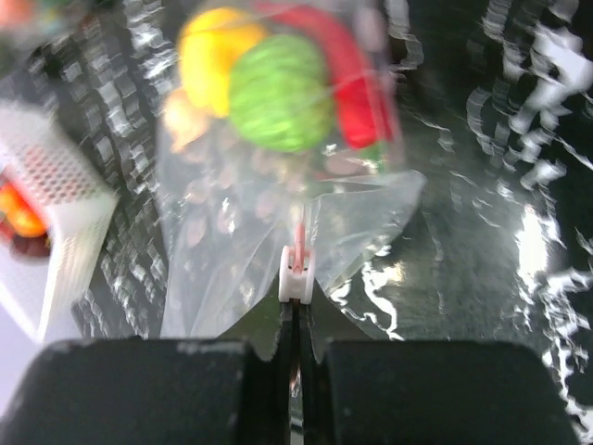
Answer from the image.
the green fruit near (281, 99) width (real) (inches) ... 2.8
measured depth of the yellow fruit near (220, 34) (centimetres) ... 25.0
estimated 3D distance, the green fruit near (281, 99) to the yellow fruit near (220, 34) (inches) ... 2.6
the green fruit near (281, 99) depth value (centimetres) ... 24.1
